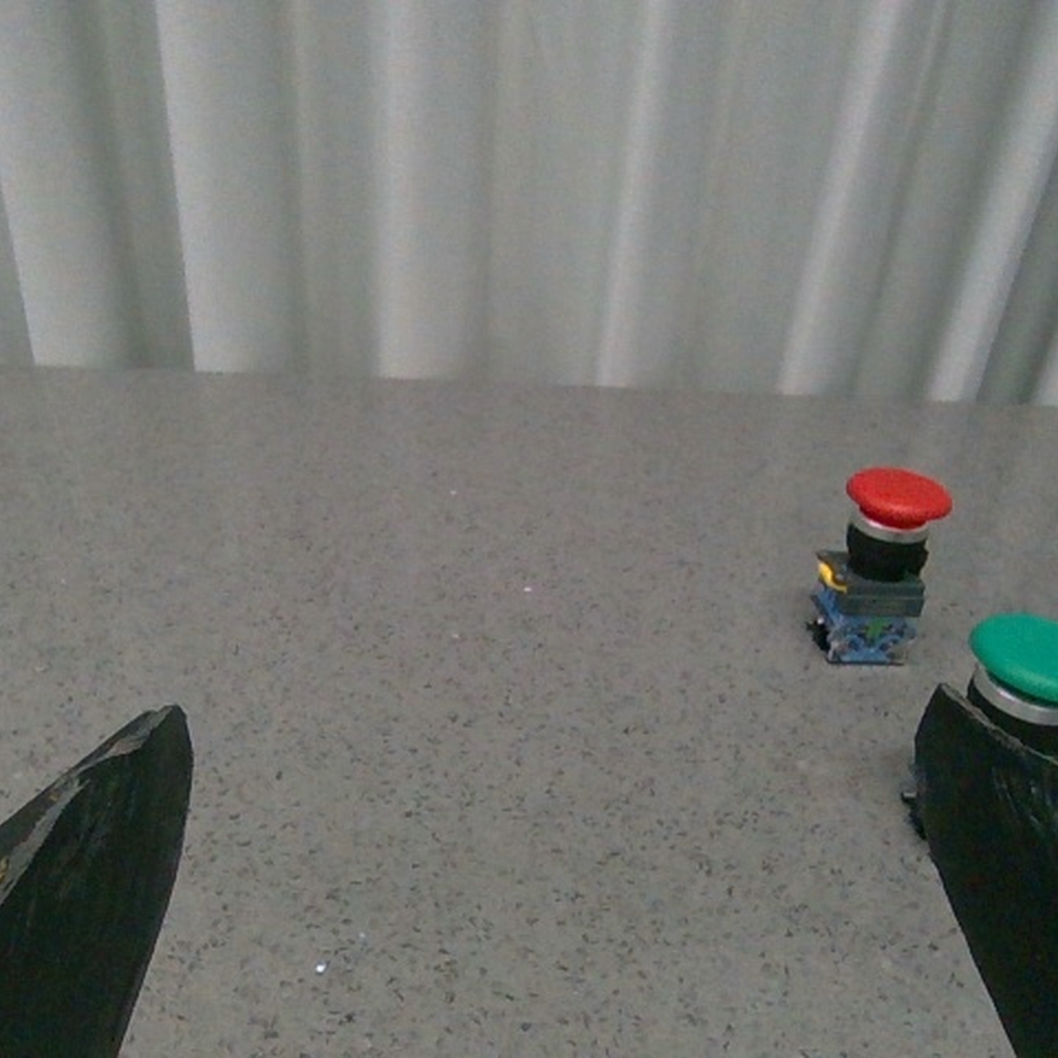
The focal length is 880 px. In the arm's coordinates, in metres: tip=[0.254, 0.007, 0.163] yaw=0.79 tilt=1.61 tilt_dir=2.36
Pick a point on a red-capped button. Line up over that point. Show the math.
Red-capped button: pixel (895, 497)
Spot straight below the gripper: below the image
Error right in the image ≈ 0.162 m
Error up in the image ≈ 0.224 m
Image right, in the arm's axes = (cos(yaw), sin(yaw)) = (cos(0.79), sin(0.79)) = (0.704, 0.710)
Image up, in the arm's axes = (-sin(yaw), cos(yaw)) = (-0.710, 0.704)
Move = error right · image right + error up · image up = 0.162 · (0.704, 0.710) + 0.224 · (-0.710, 0.704) = (-0.045, 0.273) m
Target = tip + move = (0.254, 0.007) + (-0.045, 0.273) = (0.209, 0.280) m
Distance to move = √((-0.045)² + 0.273²) = 0.277 m
Lined up to begin with (within 0.02 m)? 0.277 ≥ 0.02, so no
